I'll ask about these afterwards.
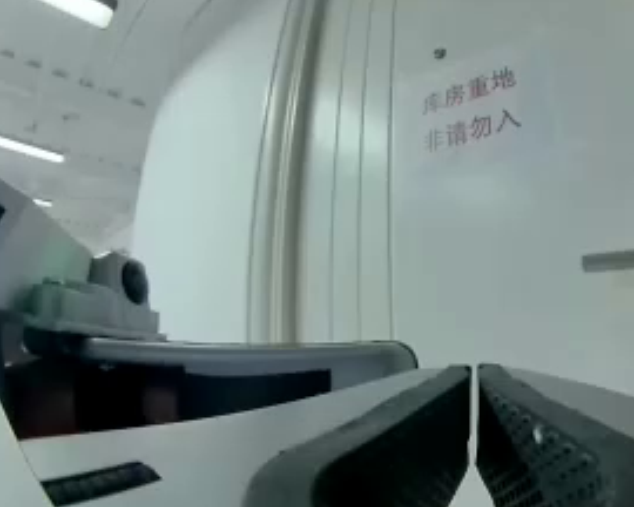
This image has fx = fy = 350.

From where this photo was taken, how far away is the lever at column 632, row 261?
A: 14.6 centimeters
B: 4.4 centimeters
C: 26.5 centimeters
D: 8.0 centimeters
C

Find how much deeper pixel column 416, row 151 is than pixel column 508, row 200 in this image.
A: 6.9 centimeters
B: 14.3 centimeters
B

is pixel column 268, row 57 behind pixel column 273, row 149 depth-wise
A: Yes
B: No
A

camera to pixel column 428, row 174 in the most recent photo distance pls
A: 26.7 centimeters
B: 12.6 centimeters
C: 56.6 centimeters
C

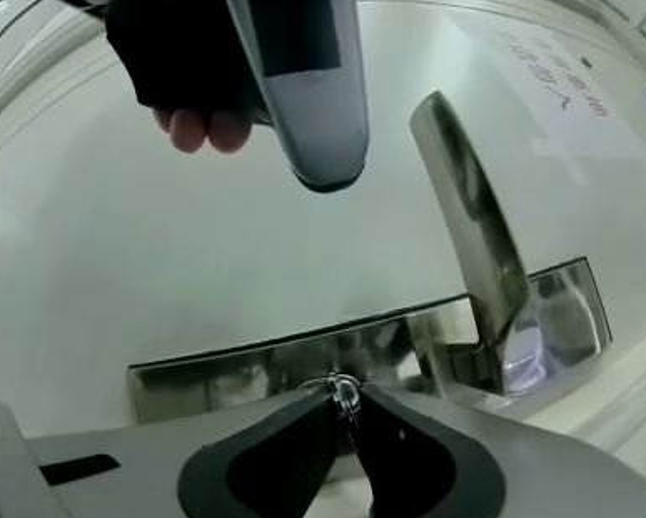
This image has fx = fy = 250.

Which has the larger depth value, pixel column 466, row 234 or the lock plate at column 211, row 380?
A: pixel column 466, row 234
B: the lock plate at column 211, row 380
B

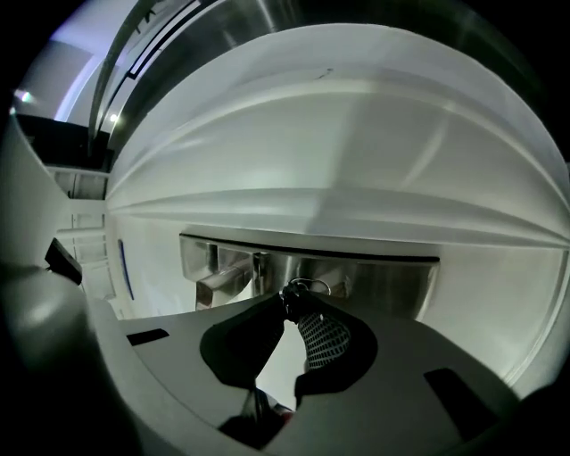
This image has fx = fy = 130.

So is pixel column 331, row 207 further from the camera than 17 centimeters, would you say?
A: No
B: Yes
A

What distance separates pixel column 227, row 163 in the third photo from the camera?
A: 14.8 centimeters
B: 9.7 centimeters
B

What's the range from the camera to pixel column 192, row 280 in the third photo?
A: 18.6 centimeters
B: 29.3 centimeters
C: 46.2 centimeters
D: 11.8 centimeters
A

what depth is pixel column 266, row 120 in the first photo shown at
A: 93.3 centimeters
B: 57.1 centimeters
A

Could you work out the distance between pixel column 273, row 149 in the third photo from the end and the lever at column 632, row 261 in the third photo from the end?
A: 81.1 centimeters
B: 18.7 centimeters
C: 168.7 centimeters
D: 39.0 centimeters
A

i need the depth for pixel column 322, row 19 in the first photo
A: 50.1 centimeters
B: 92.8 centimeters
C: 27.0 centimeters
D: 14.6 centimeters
B

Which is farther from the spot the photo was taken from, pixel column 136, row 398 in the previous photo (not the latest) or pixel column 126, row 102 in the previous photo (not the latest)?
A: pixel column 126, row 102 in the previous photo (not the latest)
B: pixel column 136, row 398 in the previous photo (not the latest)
A

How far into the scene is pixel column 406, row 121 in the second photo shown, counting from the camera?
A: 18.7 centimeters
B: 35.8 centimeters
A

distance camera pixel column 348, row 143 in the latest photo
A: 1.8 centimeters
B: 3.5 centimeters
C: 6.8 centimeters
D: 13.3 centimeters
C

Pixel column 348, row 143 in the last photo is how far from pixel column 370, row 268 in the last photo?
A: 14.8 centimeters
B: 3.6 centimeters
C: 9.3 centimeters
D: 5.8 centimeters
C

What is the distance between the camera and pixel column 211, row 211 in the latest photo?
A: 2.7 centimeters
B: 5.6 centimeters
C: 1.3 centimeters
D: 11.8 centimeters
D

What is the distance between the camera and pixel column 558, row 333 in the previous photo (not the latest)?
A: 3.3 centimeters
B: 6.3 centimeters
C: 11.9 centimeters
C

